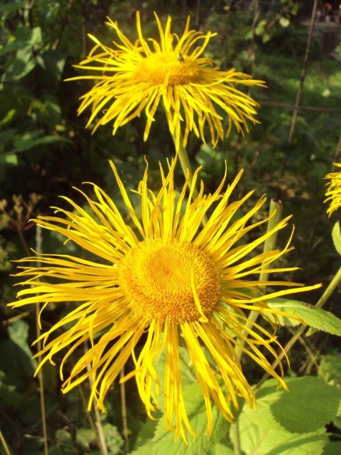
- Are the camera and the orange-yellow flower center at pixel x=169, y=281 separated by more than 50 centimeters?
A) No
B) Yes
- A) No
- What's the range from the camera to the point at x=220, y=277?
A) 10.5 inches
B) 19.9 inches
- A) 10.5 inches
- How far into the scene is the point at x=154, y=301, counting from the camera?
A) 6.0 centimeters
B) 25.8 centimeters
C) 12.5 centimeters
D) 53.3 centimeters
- B) 25.8 centimeters
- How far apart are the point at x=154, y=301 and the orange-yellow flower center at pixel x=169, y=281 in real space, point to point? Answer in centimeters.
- 1.0 centimeters
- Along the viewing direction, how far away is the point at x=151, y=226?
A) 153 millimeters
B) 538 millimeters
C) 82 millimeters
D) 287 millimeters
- D) 287 millimeters
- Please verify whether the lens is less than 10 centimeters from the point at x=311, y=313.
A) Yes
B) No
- B) No
